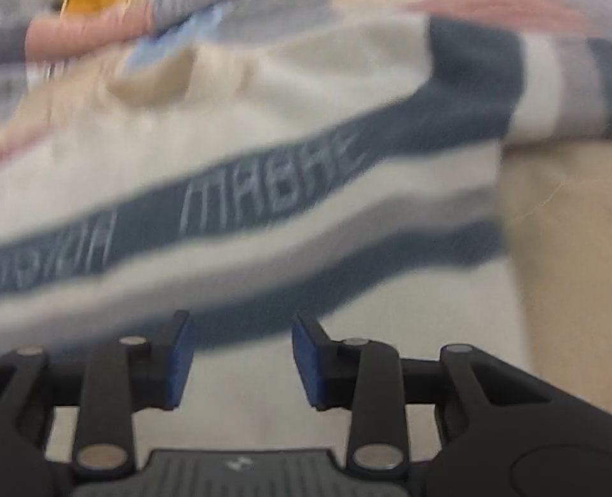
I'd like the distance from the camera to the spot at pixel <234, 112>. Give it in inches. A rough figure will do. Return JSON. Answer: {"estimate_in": 17}
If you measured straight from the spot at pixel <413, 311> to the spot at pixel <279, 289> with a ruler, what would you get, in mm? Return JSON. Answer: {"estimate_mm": 78}
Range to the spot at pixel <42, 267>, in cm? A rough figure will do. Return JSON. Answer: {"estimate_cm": 34}
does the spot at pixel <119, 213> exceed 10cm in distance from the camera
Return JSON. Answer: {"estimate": true}
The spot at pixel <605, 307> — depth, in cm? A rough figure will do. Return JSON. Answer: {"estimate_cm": 20}
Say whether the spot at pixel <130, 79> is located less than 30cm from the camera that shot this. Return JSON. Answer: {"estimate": false}
